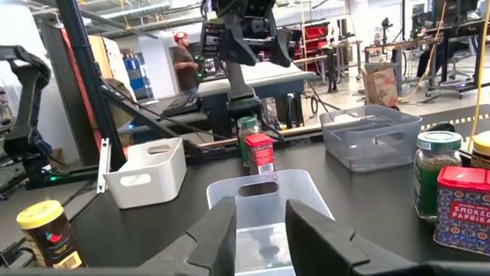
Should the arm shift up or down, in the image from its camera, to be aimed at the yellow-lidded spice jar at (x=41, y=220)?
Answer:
down
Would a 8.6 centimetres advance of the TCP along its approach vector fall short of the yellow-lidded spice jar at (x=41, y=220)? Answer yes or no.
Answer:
yes
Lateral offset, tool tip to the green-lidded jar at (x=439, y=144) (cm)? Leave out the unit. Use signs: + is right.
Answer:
+23.3
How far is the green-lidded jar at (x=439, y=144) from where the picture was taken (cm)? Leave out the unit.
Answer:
33.9
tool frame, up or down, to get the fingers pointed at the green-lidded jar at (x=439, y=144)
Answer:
down
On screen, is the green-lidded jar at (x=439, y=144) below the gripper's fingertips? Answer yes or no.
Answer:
no
